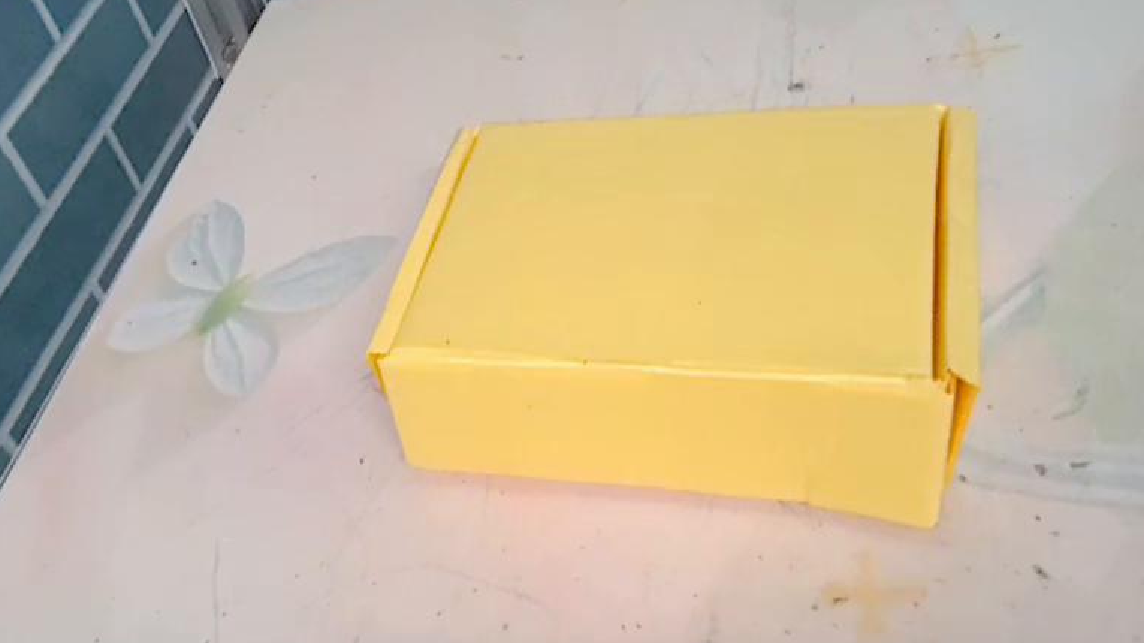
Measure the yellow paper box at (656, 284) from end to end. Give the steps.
Actual size ~ 15.7 cm
Opposite edges: (407, 255), (978, 322)
Size in pixels = sqrt((978 - 407)**2 + (322 - 255)**2) = 575 px
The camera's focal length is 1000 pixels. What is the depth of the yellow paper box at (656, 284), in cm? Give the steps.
Depth = focal length * actual size / size in pixels = 1000 * 15.7 / 575 = 27.3 cm
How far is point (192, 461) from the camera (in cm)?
35.1
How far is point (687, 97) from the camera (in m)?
0.401
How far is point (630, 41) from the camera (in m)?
0.436
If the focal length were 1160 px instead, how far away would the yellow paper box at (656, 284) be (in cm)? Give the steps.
Depth = focal length * actual size / size in pixels = 1160 * 15.7 / 575 = 31.7 cm
